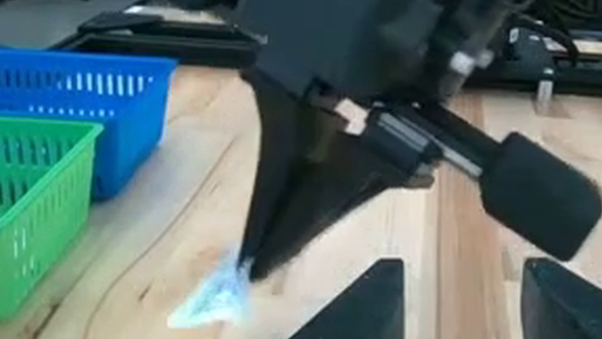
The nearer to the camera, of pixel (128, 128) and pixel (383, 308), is pixel (383, 308).
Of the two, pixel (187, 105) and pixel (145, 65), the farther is pixel (187, 105).
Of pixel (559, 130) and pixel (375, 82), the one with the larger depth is pixel (559, 130).
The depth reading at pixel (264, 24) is 0.193 meters.
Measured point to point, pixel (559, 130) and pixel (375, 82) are 0.362 meters apart.
